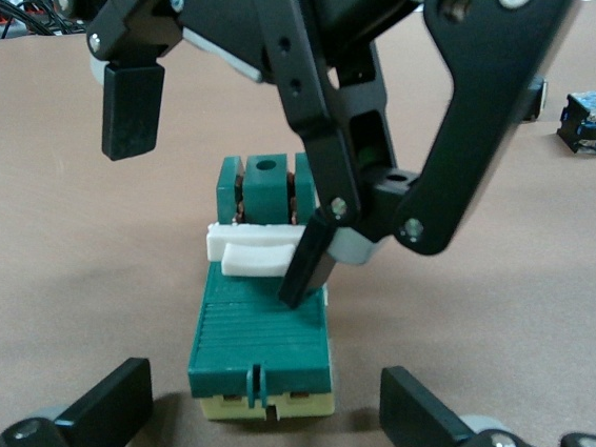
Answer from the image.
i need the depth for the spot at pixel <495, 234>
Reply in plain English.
The spot at pixel <495, 234> lies at roughly 21.1 centimeters from the camera.

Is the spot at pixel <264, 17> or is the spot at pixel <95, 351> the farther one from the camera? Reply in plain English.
Looking at the spot at pixel <264, 17> and the spot at pixel <95, 351>, the one further back is the spot at pixel <95, 351>.

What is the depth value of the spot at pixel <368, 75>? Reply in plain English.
The depth at the spot at pixel <368, 75> is 12.6 centimeters.

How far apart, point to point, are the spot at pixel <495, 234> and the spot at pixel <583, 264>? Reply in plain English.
The direct distance between the spot at pixel <495, 234> and the spot at pixel <583, 264> works out to 4.0 centimeters.

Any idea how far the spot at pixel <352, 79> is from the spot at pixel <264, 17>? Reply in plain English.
The segment joining the spot at pixel <352, 79> and the spot at pixel <264, 17> has a length of 3.9 centimeters.

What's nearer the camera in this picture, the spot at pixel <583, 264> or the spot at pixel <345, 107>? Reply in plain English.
Of the spot at pixel <345, 107> and the spot at pixel <583, 264>, the one nearer the lens is the spot at pixel <345, 107>.

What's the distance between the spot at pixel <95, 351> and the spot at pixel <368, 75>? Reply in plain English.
From the spot at pixel <95, 351> to the spot at pixel <368, 75> it is 14.7 centimeters.

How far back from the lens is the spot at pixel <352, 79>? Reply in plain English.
Measured from the camera, the spot at pixel <352, 79> is 12.6 centimeters away.

